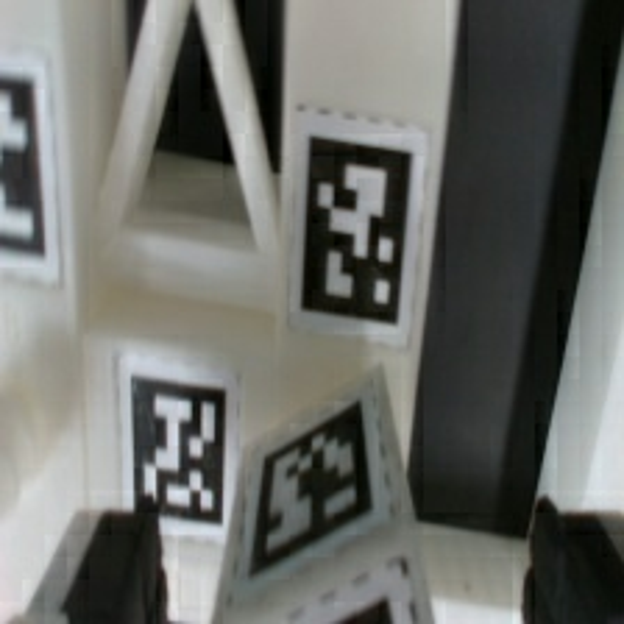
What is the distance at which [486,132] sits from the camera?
0.18m

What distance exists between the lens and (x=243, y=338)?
86 millimetres

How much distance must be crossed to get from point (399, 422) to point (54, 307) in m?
0.07

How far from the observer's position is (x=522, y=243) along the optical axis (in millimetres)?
191

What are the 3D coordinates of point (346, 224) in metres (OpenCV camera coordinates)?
(0.005, -0.008, 0.079)

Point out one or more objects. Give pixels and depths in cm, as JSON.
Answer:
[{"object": "tilted tagged block", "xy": [321, 497], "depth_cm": 6.6}]

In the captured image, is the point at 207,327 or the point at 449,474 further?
the point at 449,474

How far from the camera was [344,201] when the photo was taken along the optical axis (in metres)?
0.08

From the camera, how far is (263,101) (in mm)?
178

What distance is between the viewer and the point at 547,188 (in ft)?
0.61

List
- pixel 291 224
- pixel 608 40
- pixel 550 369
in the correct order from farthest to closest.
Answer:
pixel 550 369 → pixel 608 40 → pixel 291 224

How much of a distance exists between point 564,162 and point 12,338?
0.19m

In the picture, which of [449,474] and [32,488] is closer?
[32,488]

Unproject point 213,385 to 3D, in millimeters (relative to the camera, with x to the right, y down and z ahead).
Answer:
(-20, 9, 86)

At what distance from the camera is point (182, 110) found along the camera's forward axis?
17.9cm

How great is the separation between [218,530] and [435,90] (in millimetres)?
65

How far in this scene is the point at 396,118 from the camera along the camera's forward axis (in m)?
0.07

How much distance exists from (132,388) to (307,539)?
44 mm
